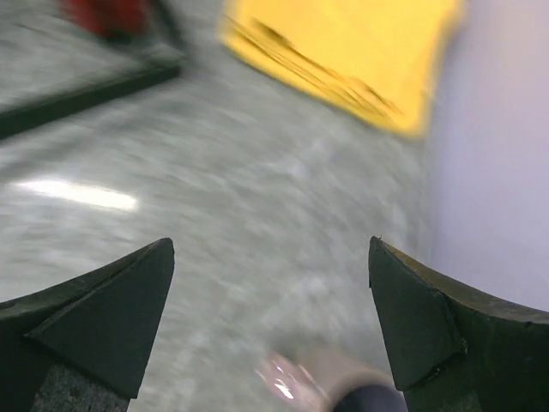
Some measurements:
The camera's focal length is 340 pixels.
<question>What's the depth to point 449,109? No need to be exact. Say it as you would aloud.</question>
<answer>Four hundred ninety-three millimetres</answer>
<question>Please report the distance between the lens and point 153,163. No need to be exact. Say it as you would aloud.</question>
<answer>Three hundred eighty-one millimetres</answer>
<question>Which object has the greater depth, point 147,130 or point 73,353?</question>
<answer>Point 147,130</answer>
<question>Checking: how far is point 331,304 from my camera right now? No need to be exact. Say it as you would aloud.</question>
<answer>Three hundred ninety-nine millimetres</answer>
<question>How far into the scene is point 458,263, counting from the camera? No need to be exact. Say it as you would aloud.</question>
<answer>Four hundred four millimetres</answer>
